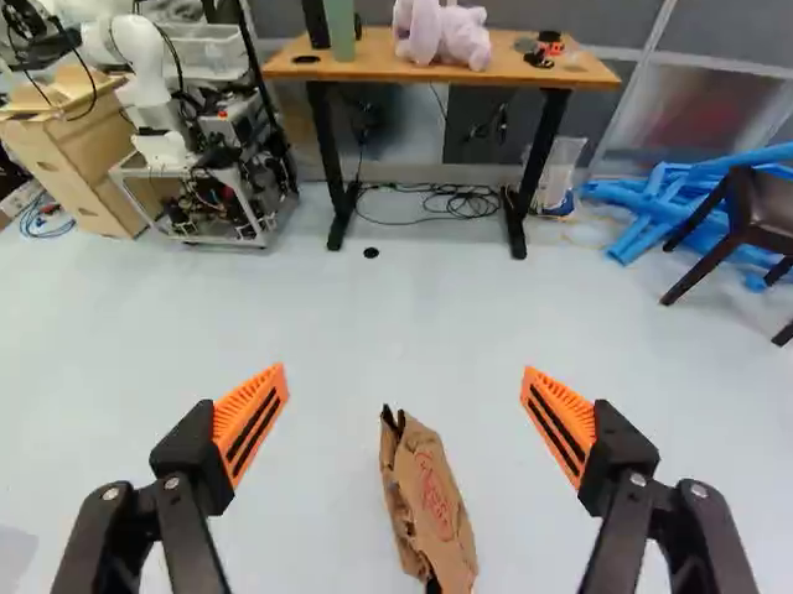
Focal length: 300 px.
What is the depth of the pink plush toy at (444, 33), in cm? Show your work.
Actual size: about 28.9 cm
Endpoints: (394, 29), (488, 38)
Size in the image = sqrt((488 - 394)^2 + (38 - 29)^2) = 94 px
Distance = focal length * actual size / size in the image = 300 * 28.9 / 94 = 92.2 cm
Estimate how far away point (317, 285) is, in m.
1.32
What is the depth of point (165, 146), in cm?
102.8
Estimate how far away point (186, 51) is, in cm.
103.5
